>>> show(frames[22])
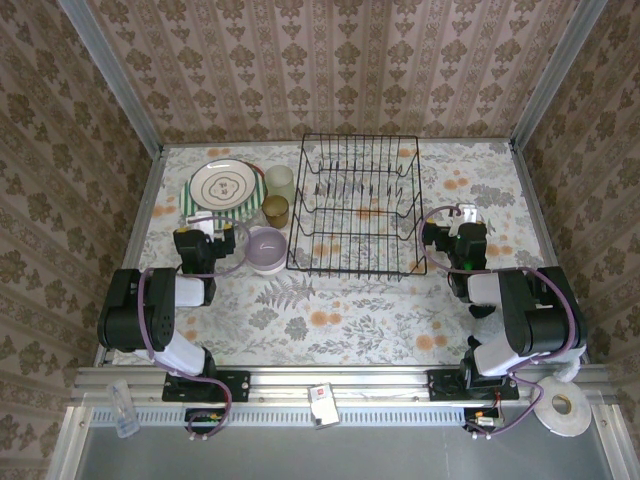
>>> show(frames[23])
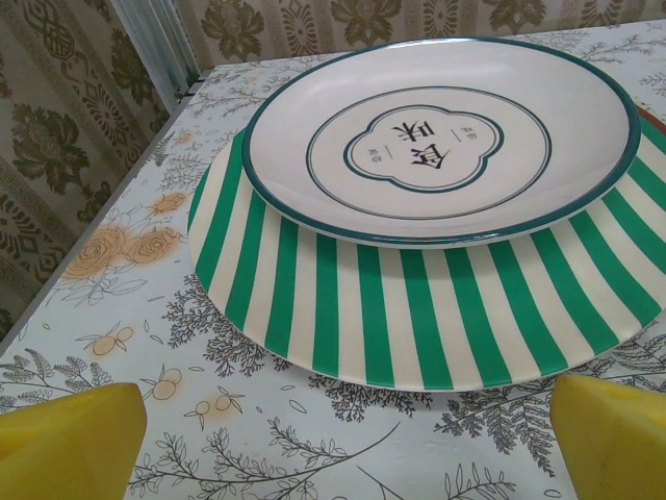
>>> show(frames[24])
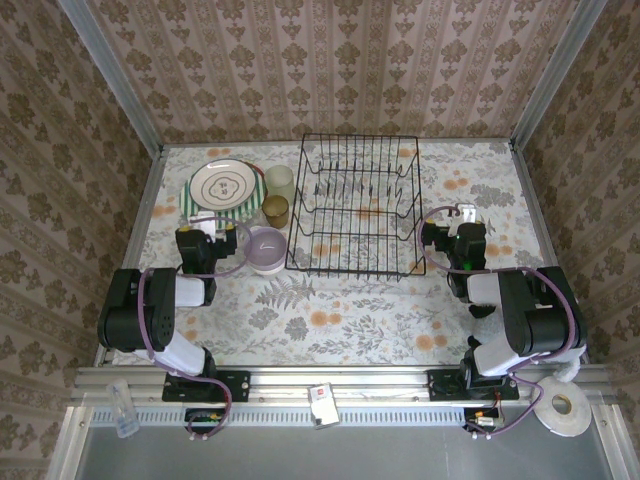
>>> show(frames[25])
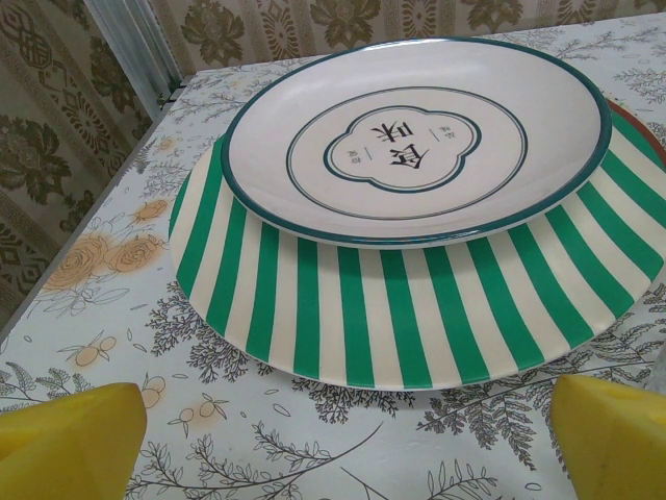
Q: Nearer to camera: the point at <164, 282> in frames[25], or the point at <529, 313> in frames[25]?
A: point at <529, 313> in frames[25]
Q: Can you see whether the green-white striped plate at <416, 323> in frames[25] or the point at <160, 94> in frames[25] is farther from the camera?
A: point at <160, 94> in frames[25]
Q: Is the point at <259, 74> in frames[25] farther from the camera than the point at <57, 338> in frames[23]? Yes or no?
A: yes
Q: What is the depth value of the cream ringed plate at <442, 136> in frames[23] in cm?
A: 23.2
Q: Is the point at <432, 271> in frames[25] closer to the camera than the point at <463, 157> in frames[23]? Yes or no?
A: yes
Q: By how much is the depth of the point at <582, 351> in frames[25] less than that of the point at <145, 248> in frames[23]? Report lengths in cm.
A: 8.7
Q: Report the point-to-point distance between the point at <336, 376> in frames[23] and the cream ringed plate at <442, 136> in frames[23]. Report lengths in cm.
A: 15.3
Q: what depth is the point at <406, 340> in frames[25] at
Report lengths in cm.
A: 15.4
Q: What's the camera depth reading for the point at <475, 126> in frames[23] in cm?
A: 23.4
